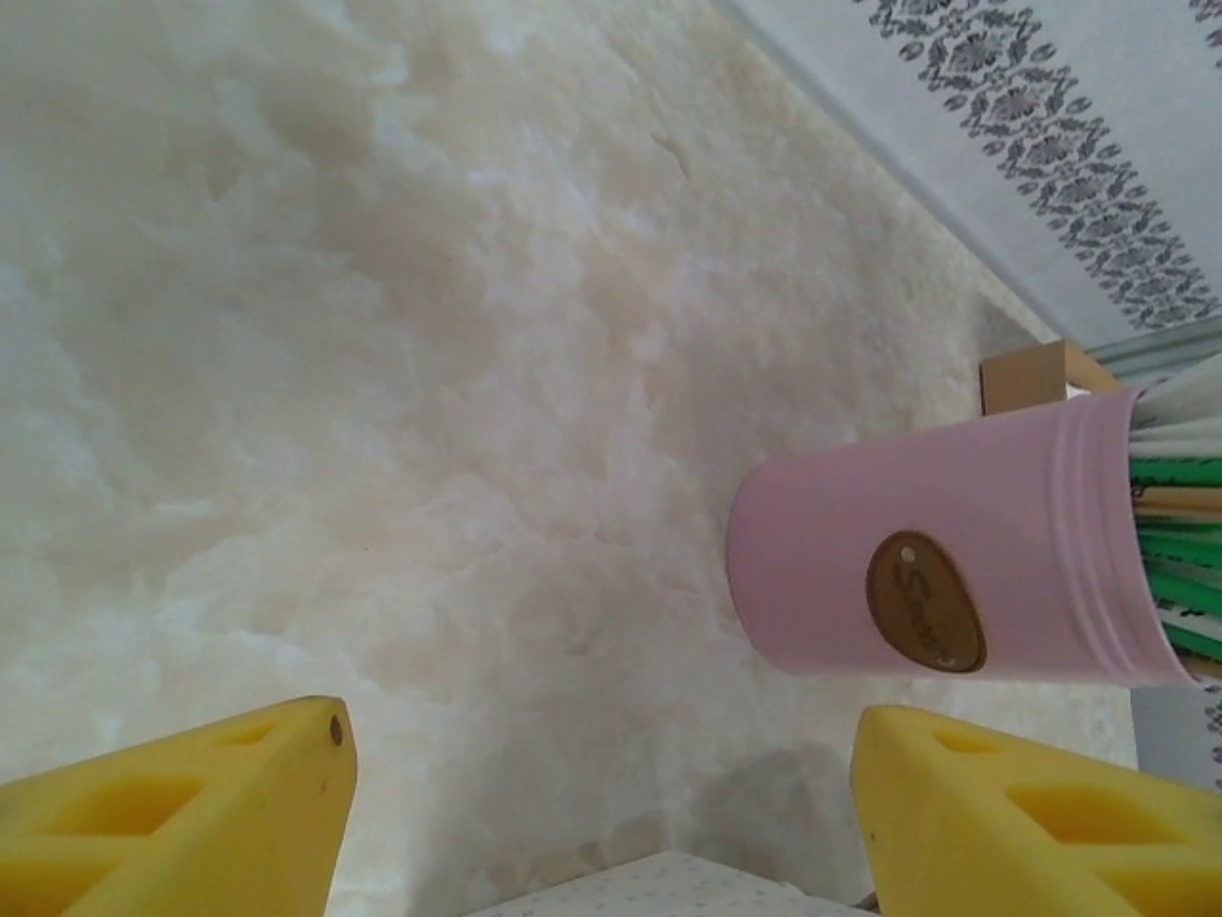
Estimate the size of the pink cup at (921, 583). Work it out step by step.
True size ≈ 15.4 cm
Endpoints: (741, 621), (1134, 540)
Size in the image = √((1134 - 741)² + (621 - 540)²) = 401 px
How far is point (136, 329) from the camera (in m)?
0.20
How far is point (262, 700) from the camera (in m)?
0.20
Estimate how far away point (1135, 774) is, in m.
0.07
